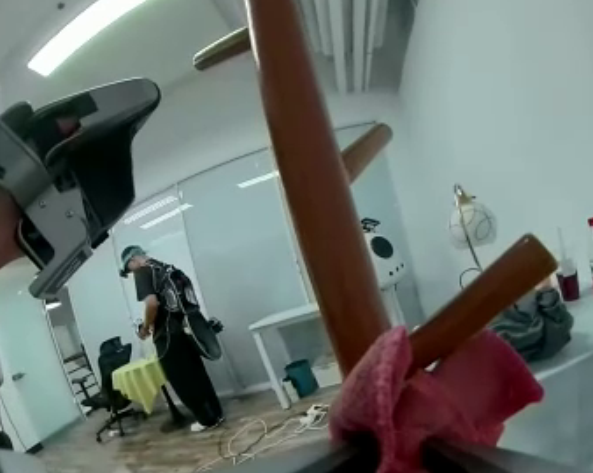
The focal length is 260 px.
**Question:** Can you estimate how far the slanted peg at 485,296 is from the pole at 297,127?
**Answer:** 119 mm

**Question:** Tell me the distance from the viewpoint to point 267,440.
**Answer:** 1582 mm

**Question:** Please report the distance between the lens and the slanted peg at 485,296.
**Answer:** 87 mm

